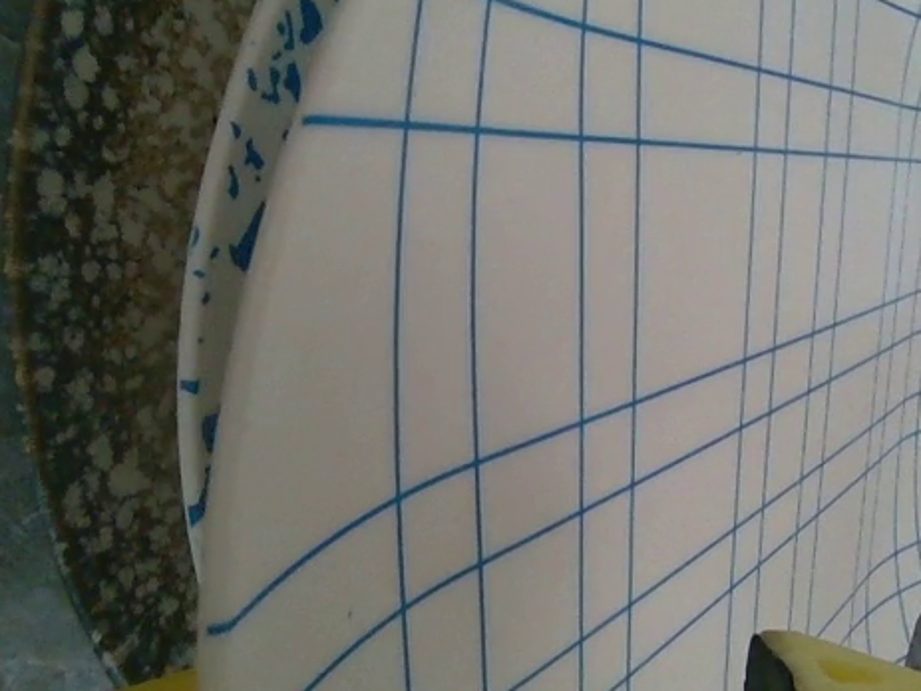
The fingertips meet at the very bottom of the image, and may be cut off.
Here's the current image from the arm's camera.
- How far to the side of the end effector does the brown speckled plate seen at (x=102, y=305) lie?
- left 5.5cm
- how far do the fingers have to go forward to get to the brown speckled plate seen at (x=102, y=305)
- roughly 2.3cm
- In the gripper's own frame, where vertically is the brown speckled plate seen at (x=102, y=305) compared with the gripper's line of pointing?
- up 3.8cm
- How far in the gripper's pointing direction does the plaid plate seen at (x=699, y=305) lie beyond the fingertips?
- roughly 7.9cm
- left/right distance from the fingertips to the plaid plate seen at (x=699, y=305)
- right 3.2cm
